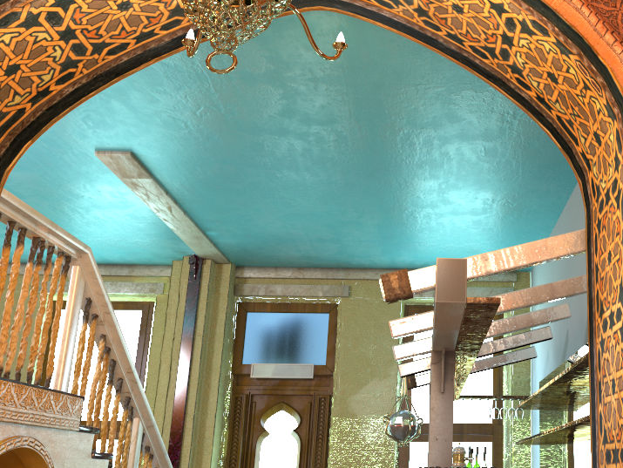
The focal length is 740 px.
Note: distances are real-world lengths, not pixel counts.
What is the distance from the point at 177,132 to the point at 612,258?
15.3 ft

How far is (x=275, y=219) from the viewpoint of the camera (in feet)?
30.9

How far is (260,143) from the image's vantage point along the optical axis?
7333 millimetres

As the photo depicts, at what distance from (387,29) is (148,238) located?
247 inches

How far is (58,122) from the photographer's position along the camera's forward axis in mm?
7284

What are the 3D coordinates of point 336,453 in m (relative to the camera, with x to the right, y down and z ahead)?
(0.41, 3.14, 10.57)

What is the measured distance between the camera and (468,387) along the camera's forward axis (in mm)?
10687

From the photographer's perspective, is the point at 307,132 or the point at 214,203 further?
the point at 214,203

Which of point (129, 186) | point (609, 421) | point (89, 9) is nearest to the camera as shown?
point (609, 421)

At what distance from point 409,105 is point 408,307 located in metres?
5.39

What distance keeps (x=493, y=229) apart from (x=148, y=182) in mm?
4089

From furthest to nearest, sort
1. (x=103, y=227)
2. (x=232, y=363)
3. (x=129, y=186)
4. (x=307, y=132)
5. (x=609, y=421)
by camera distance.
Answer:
(x=232, y=363)
(x=103, y=227)
(x=129, y=186)
(x=307, y=132)
(x=609, y=421)

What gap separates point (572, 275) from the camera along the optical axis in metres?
7.66

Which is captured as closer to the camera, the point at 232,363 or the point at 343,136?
the point at 343,136

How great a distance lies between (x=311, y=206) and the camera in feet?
29.2

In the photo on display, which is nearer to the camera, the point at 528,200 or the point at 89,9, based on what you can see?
the point at 89,9

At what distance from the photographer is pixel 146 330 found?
38.5 feet

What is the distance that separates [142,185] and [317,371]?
4.10 meters

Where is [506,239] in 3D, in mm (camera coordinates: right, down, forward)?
(2558, 58, 9546)

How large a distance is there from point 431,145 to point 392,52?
1627 mm

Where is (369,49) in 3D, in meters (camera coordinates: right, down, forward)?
(0.41, -1.36, 5.59)

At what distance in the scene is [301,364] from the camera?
36.4 ft

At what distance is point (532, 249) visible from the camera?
446cm
